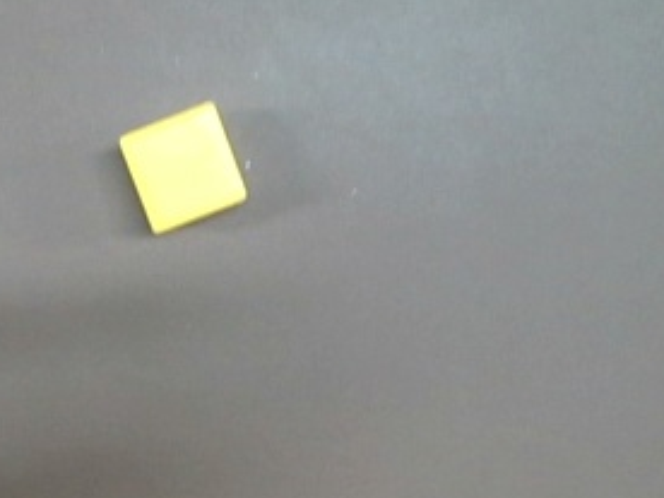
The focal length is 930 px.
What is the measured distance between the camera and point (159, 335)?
19.96 inches

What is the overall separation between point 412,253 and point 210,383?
13.1 cm

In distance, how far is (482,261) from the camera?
1.721 feet

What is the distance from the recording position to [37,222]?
0.494 metres

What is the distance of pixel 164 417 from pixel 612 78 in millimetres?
298

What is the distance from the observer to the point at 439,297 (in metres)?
0.523

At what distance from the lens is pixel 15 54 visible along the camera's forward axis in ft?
1.594

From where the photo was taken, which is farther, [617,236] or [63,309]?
[617,236]

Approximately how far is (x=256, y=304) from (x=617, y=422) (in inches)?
8.40

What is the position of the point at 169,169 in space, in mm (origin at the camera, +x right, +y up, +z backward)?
(-81, 39, -462)

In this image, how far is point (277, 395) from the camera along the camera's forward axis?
51.8cm

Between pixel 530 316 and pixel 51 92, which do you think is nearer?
pixel 51 92

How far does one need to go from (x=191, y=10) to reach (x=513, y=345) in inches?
9.83

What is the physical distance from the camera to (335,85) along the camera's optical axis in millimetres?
507

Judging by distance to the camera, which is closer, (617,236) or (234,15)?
(234,15)

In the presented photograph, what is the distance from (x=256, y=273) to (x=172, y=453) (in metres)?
0.113

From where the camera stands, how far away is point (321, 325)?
1.697 feet

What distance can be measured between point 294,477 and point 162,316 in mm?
119

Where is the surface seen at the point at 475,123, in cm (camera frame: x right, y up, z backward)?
(7.3, 6.4, -51.8)

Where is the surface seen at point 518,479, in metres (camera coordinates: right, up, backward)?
(0.105, -0.132, -0.538)

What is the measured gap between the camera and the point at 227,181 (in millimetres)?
466
